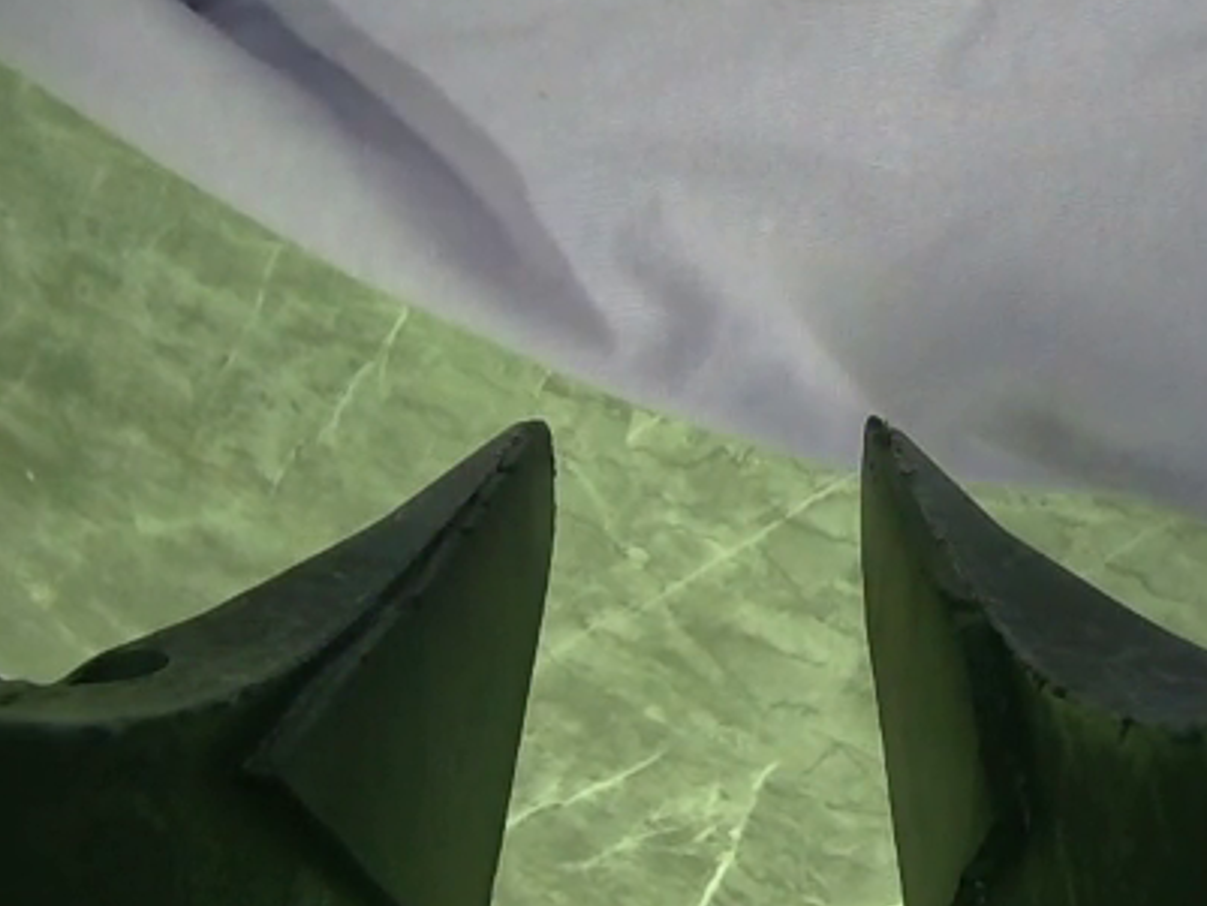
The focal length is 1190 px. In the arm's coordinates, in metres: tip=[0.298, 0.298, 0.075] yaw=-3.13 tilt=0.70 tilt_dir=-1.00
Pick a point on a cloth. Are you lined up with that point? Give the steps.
Cloth: pixel (1085, 34)
Spot straight below the gripper: (853, 325)
Offset right in the picture ≈ 0.035 m
Offset up in the picture ≈ 0.049 m
Picture right, in the arm's axes = (cos(yaw), sin(yaw)) = (cos(-3.13), sin(-3.13)) = (-1.000, -0.012)
Picture up, in the arm's axes = (-sin(yaw), cos(yaw)) = (0.012, -1.000)
Move = offset right × picture right + offset up × picture up = 0.035 × (-1.000, -0.012) + 0.049 × (0.012, -1.000) = (-0.034, -0.049) m
New position = tip + move = (0.298, 0.298) + (-0.034, -0.049) = (0.264, 0.249) m
Length of the move = √((-0.034)² + (-0.049)²) = 0.060 m
Lined up (within 0.02 m)? 0.060 ≥ 0.02, so no
